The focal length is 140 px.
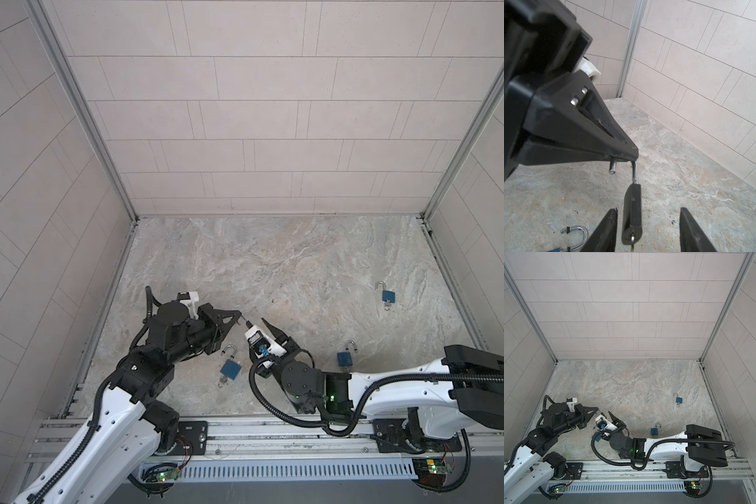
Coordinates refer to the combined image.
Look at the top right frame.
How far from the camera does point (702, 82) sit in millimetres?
582

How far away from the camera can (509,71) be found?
0.229 feet

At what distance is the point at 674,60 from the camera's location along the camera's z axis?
25.17 inches

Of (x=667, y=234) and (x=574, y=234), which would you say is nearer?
(x=574, y=234)

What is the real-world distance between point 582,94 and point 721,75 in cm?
60.8

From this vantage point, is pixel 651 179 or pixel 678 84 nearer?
pixel 651 179

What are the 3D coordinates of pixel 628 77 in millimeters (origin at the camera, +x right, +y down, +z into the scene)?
(-4, -249, 813)

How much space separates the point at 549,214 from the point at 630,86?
0.67 m

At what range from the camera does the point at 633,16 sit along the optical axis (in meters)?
0.68

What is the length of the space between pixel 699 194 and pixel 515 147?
0.46m

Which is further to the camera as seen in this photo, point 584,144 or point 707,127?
point 707,127

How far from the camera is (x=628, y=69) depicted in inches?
31.46

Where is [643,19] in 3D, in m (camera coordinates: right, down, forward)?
(0.067, -0.464, 0.691)

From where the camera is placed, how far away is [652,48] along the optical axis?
0.69m

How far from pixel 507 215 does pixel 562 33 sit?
30.1 centimetres

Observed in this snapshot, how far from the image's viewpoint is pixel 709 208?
1.197ft

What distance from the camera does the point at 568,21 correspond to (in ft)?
0.27
